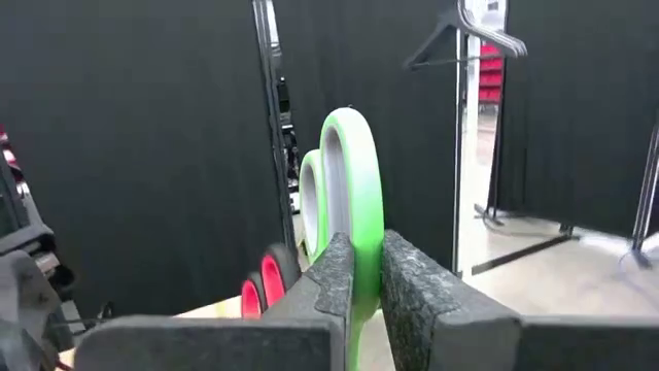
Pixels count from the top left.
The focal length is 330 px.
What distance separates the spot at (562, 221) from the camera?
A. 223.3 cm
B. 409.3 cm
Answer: A.
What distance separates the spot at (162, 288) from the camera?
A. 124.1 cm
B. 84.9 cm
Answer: A.
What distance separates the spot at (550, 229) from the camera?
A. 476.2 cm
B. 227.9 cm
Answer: B.
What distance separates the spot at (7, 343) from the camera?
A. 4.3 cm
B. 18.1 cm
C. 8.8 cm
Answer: B.
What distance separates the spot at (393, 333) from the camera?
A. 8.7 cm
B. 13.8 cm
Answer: A.
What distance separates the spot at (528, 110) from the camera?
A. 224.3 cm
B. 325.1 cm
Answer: A.
